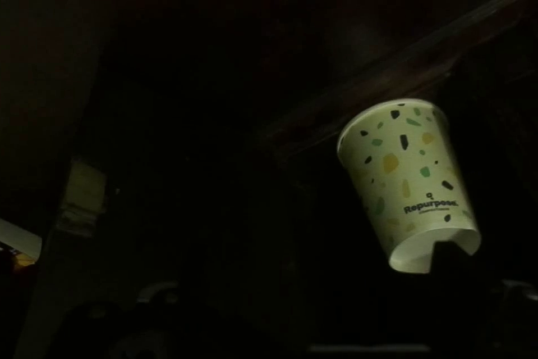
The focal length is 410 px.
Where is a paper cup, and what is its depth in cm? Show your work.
Location: (396, 158)
Edges: (363, 204), (457, 166)
Span in pixels = sqrt((457 - 363)**2 + (204 - 166)**2) = 101 px
Actual span ~ 6.9 cm
Distance = focal length * actual span / span in pixels = 410 * 6.9 / 101 = 28.0 cm
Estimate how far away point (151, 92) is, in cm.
30.2
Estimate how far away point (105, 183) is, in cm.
22.3
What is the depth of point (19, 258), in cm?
42.3
